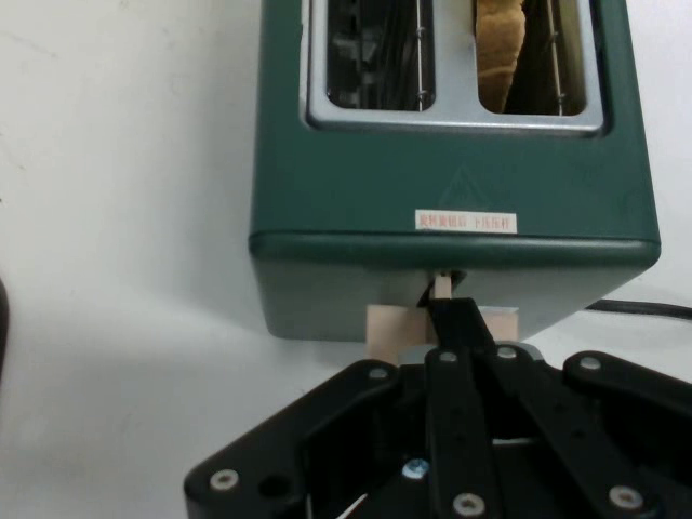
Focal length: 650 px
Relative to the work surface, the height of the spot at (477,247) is 15 cm.
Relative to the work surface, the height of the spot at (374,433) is 19 cm.
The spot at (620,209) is 16 cm above the work surface.
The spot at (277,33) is 16 cm above the work surface.
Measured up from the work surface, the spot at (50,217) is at 0 cm.
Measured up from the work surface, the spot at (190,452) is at 0 cm.
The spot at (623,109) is 16 cm above the work surface.
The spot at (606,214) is 16 cm above the work surface.
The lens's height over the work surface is 34 cm.
